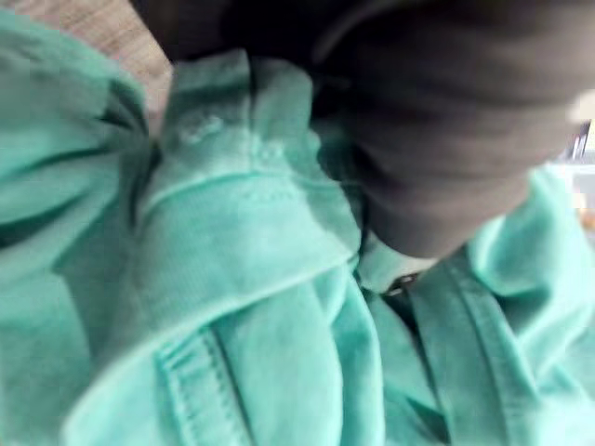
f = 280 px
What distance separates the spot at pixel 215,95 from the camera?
roughly 7.1 centimeters
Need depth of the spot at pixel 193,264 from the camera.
roughly 6.2 centimeters
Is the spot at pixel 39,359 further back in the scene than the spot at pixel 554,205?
no
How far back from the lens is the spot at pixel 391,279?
roughly 9.1 centimeters
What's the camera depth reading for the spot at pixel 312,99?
roughly 7.6 centimeters
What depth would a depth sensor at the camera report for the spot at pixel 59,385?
roughly 6.1 centimeters
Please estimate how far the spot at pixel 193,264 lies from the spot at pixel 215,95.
roughly 4.3 centimeters
